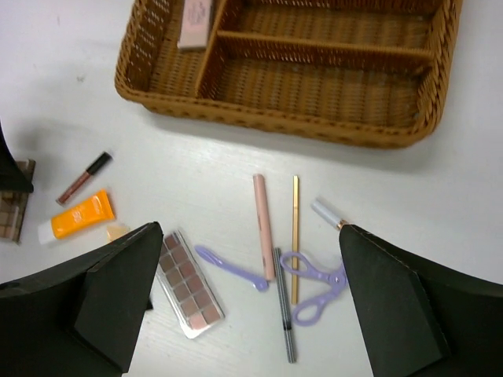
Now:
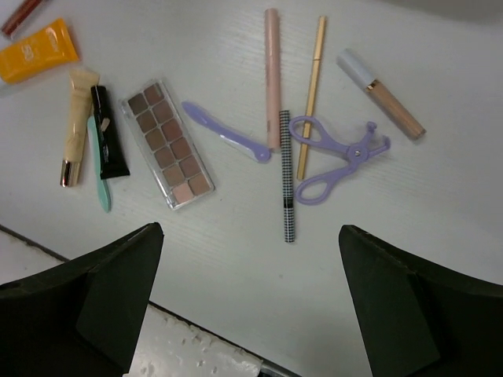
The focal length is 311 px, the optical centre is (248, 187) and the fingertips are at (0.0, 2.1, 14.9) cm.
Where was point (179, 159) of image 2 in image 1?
[193, 293]
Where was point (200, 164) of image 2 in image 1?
[211, 296]
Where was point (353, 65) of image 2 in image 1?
[323, 210]
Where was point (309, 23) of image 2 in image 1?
[286, 181]
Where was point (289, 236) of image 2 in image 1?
[291, 356]
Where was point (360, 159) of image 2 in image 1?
[340, 284]
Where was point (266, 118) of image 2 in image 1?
[261, 255]
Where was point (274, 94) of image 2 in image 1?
[266, 236]
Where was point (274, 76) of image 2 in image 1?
[265, 222]
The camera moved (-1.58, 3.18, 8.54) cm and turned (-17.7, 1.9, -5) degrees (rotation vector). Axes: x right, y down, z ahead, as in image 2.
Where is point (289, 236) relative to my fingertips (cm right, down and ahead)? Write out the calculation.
In image 1: (291, 356)
Lens distortion: small
Corrected for the turn = (291, 356) rotated by (17.7, -1.9, 5) degrees = (267, 248)
Parallax in x = 267 − 289 = -22 px
Pixels from centre = 267 − 248 = 19 px
Depth = (focal length × move right − pixels from centre × move ahead) / parallax = (311 × (-1.58) − 19 × 8.54) / (-22) = (-491.38 − 162.26) / (-22) = -653.64 / (-22) = 29.7 cm
Right of the camera = (x − centre x) × depth / focal length = (289 − 248) × 29.7 / 311 = 3.9 cm
Down from the camera = (y − centre y) × depth / focal length = (236 − 187) × 29.7 / 311 = 4.7 cm
From the fingertips = (right, down, depth) − fingertips = (3.9, 4.7, 29.7) − (0.0, 2.1, 14.9) = (3.9, 2.6, 14.8) cm
Between the fingers? no
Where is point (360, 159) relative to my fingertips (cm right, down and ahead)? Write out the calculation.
In image 1: (340, 284)
Lens distortion: small
Corrected for the turn = (340, 284) rotated by (17.7, -1.9, 5) degrees = (320, 191)
Parallax in x = 320 − 360 = -40 px
Pixels from centre = 320 − 248 = 72 px
Depth = (focal length × move right − pixels from centre × move ahead) / parallax = (311 × (-1.58) − 72 × 8.54) / (-40) = (-491.38 − 614.88) / (-40) = -1106.26 / (-40) = 27.7 cm
Right of the camera = (x − centre x) × depth / focal length = (360 − 248) × 27.7 / 311 = 10.0 cm
Down from the camera = (y − centre y) × depth / focal length = (159 − 187) × 27.7 / 311 = -2.5 cm
From the fingertips = (right, down, depth) − fingertips = (10.0, -2.5, 27.7) − (0.0, 2.1, 14.9) = (10.0, -4.6, 12.8) cm
Between the fingers? no
